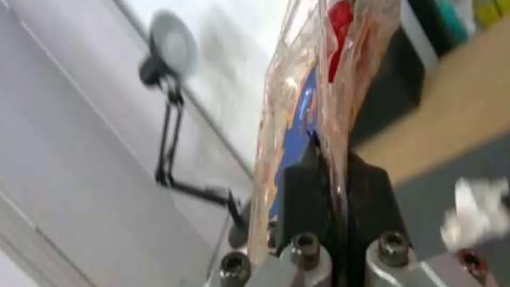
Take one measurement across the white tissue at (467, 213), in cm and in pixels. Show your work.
Real size ≈ 7.9 cm
Endpoints: (445, 216), (507, 208)
Apparent size = √((507 − 445)² + (216 − 208)²) = 63 px
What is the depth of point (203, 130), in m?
1.11
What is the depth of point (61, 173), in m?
1.11
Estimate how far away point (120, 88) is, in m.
1.18
